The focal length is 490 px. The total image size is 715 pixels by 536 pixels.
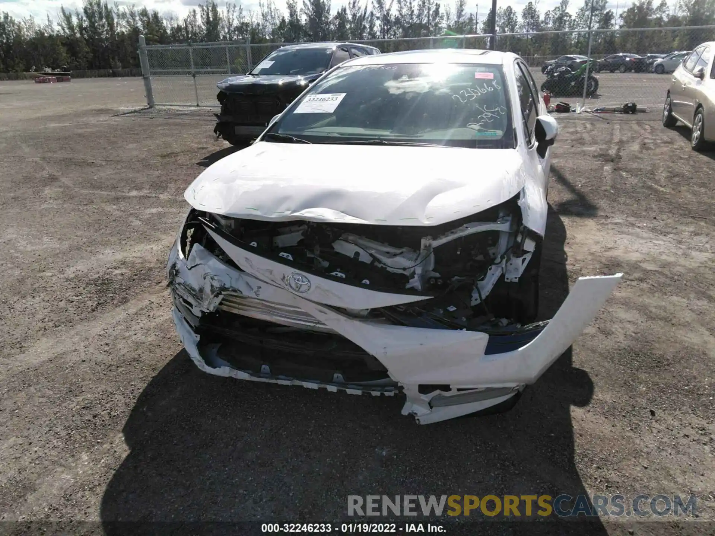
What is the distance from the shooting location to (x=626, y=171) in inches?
295

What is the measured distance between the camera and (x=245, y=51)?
14.8 metres

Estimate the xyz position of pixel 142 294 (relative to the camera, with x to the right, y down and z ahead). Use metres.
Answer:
(-1.80, 0.23, 4.11)

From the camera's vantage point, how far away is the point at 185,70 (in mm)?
14992

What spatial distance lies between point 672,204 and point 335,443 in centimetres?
553

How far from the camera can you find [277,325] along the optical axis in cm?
263

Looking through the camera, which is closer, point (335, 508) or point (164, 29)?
point (335, 508)

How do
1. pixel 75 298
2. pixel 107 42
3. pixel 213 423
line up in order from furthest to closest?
1. pixel 107 42
2. pixel 75 298
3. pixel 213 423

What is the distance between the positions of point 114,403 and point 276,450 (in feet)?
3.55

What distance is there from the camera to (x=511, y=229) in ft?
8.20

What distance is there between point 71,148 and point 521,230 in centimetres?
1018

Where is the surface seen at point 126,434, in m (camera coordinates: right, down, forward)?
(-1.25, 0.90, 2.65)

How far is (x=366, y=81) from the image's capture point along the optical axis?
13.1ft

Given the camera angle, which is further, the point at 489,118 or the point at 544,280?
the point at 544,280

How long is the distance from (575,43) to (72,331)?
15142 millimetres

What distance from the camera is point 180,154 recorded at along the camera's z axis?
30.9 feet

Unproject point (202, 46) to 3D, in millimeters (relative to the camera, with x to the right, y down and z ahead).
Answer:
(-4640, -6607, 14633)

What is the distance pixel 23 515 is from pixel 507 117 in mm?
3506

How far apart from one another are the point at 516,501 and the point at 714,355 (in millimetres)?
1918

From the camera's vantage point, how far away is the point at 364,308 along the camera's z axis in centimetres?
221

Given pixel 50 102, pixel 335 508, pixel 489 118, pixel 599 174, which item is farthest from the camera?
pixel 50 102

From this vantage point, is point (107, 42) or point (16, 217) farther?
point (107, 42)

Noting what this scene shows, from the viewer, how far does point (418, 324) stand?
2.25 meters
